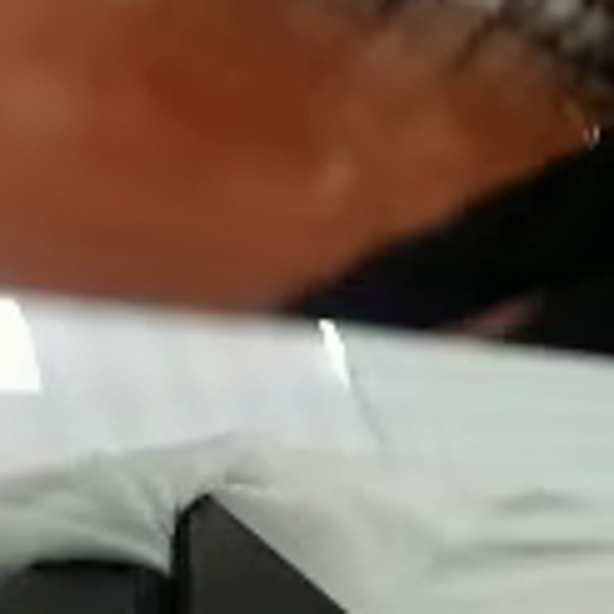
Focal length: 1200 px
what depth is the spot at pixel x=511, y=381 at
139.3 cm
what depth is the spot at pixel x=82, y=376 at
88.1 cm
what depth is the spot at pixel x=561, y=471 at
134.5 cm
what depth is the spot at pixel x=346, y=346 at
118.2 cm
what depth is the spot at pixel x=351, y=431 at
109.8 cm
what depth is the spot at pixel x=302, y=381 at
109.0 cm
